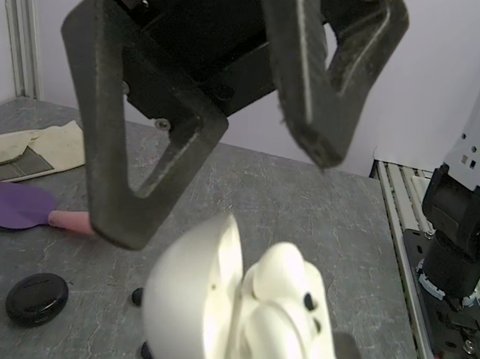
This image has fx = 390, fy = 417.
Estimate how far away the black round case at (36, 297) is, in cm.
36.7
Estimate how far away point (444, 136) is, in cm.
74.5
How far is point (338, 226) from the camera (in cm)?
55.4
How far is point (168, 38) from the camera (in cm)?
14.2
